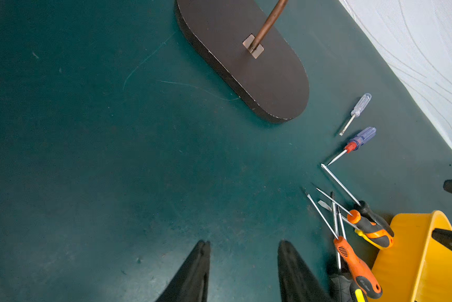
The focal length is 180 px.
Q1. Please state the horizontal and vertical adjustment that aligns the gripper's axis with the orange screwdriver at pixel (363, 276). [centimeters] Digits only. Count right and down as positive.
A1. 15.3, 14.8

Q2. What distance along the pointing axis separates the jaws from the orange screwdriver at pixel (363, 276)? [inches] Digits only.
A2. 2.9

